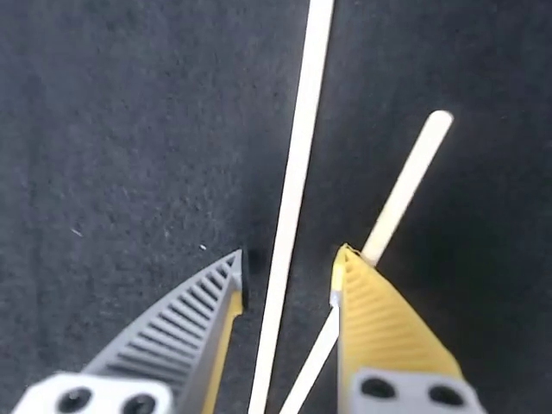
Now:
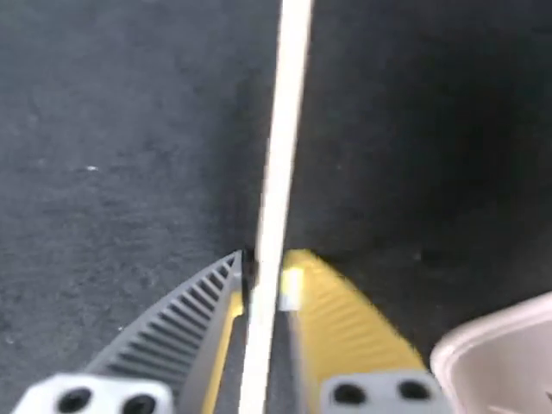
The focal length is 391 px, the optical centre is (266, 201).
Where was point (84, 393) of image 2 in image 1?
on the gripper
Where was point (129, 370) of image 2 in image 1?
on the gripper
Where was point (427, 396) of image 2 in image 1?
on the gripper
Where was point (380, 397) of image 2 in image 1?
moved
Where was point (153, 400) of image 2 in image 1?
on the gripper
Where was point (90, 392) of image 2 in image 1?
on the gripper
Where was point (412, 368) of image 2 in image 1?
on the gripper
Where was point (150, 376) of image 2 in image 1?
on the gripper
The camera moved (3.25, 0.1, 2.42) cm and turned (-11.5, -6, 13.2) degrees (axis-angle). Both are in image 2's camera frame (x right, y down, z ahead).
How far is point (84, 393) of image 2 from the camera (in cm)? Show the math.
Match in image 1: it moves with the camera, so can't triangulate
Estimated depth ~ 7.2 cm
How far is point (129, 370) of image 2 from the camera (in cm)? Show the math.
Match in image 1: it moves with the camera, so can't triangulate
Estimated depth ~ 8.2 cm
